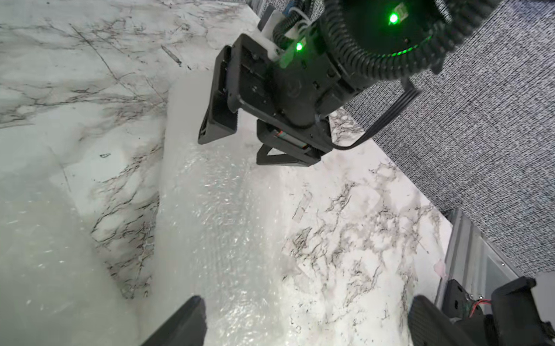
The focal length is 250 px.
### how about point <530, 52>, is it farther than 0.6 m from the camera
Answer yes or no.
no

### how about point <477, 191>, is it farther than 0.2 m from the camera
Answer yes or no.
yes

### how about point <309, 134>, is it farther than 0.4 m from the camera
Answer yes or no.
no

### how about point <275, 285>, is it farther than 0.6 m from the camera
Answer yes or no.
no

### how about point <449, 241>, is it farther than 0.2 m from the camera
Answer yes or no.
yes

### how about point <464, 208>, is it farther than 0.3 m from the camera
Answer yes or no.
yes

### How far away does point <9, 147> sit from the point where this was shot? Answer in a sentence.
Measured from the camera, point <9, 147> is 0.26 m away.

